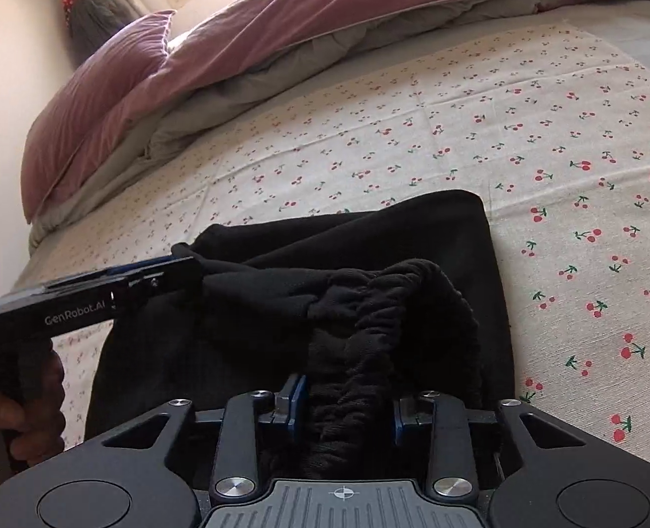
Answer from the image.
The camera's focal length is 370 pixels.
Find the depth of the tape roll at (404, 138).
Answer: This photo doesn't show any tape roll.
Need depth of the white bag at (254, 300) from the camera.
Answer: I can't answer that: there isn't a white bag in the photo.
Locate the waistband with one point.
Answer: (383, 312)
